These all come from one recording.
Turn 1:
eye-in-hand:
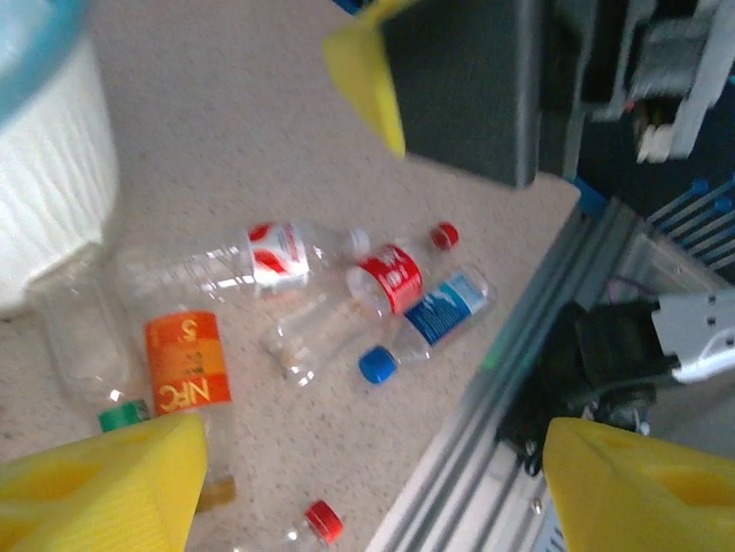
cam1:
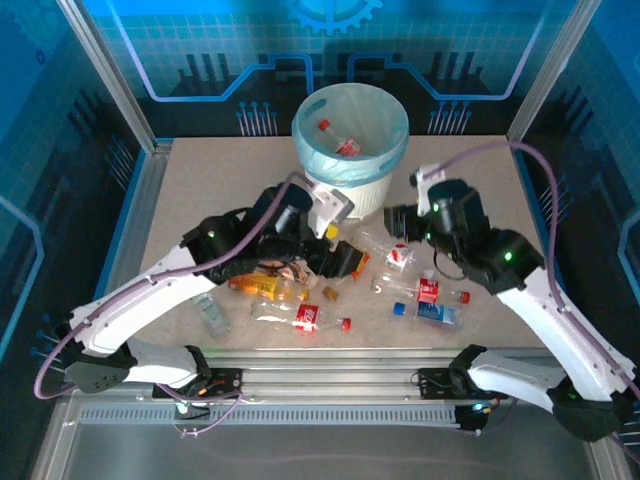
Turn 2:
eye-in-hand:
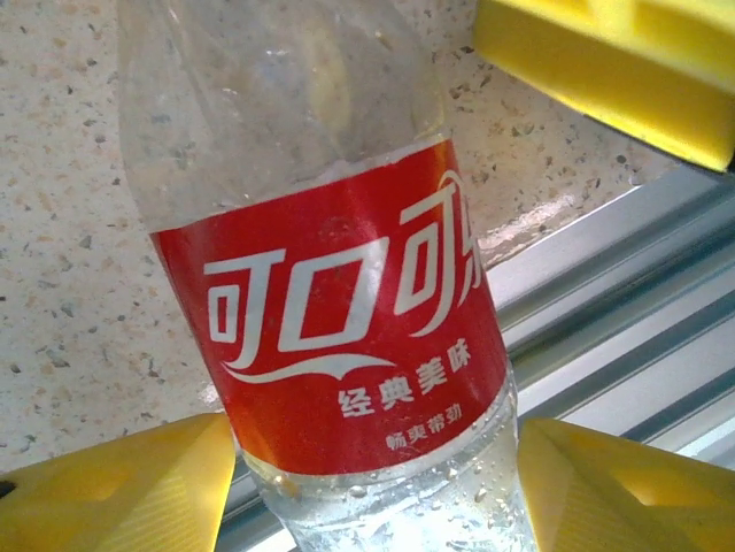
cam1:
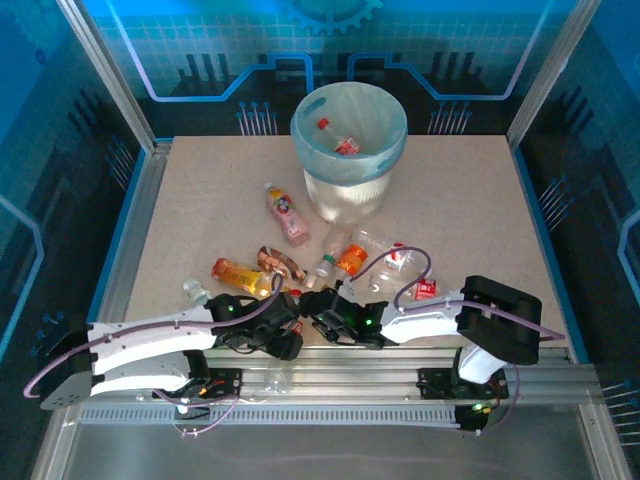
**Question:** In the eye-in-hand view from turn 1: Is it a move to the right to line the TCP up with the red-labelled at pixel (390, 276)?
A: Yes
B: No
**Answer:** A

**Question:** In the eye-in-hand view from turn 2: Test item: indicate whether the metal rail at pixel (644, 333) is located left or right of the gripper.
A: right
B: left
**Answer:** A

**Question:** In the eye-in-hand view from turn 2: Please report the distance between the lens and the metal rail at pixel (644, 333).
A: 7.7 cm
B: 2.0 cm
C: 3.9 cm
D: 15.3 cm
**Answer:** D

